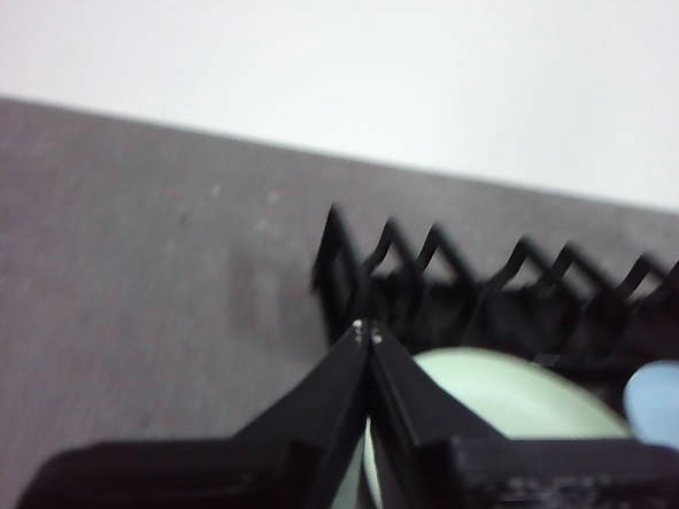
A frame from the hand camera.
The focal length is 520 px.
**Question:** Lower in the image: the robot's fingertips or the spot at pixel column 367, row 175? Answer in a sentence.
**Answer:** The robot's fingertips are lower in the image.

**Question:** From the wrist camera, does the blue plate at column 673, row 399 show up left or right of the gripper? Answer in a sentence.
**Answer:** Horizontally, the blue plate at column 673, row 399 is offset from the gripper to the right.

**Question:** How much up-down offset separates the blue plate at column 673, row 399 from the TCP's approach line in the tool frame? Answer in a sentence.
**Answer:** In the gripper frame, the vertical correction needed to align with the blue plate at column 673, row 399 is 20.9 cm down.

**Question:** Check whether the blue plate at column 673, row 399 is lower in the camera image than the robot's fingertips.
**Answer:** Yes.

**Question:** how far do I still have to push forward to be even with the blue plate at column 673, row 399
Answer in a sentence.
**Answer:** Along where the gripper points, the separation between its tips and the blue plate at column 673, row 399 is 24.5 cm.

